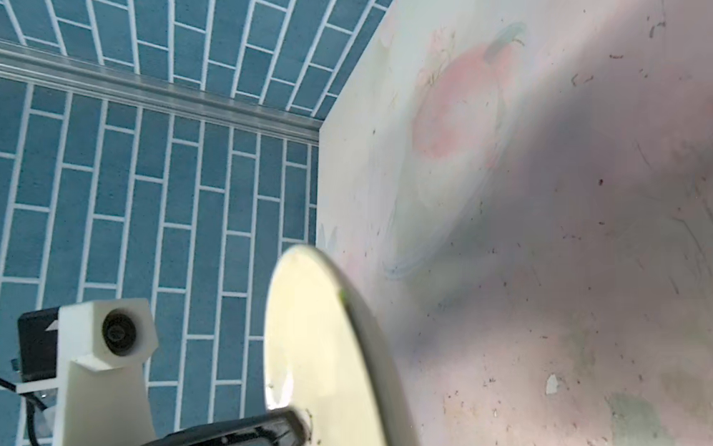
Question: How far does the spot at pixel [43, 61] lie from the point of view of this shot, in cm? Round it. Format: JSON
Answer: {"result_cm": 82}

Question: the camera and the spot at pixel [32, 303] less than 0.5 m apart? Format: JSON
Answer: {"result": false}

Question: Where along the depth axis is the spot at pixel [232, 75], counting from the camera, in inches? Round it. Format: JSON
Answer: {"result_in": 32}

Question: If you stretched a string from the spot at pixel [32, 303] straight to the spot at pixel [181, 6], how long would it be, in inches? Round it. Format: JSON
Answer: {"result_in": 16}

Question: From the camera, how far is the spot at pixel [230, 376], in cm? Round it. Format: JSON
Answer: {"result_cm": 79}

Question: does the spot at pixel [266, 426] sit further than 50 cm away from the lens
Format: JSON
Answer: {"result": false}

